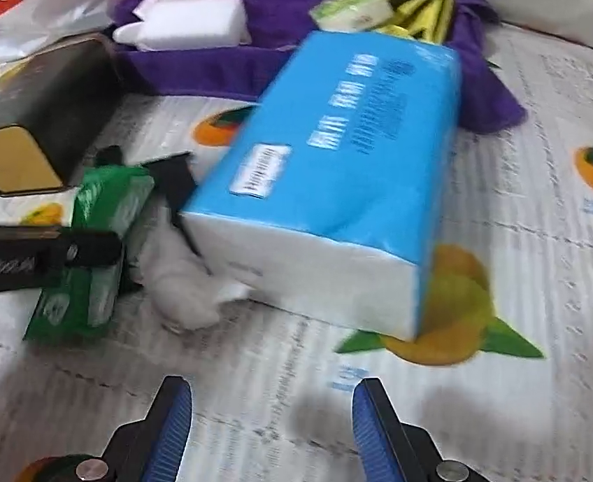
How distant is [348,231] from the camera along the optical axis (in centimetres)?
14.0

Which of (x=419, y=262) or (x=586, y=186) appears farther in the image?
(x=586, y=186)

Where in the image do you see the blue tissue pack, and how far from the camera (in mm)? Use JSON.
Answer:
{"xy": [333, 195], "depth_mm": 148}

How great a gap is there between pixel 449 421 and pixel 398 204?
84 mm

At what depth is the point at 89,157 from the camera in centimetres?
28.5

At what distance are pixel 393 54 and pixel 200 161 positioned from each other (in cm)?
13.2

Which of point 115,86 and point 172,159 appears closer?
point 172,159

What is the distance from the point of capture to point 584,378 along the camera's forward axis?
14.8 centimetres

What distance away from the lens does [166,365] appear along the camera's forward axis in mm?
175

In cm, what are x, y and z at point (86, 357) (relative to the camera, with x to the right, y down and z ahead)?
(-9.9, 5.4, 18.1)

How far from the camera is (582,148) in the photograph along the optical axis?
0.770 feet

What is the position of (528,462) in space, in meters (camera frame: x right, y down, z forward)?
(0.090, 0.081, 0.131)

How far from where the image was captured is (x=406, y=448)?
83 millimetres

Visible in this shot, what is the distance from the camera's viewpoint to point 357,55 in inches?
8.12

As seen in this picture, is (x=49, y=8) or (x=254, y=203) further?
(x=49, y=8)

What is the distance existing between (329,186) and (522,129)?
0.178 metres

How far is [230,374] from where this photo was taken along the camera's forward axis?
17.0 centimetres

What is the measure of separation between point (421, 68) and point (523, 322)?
0.127 metres
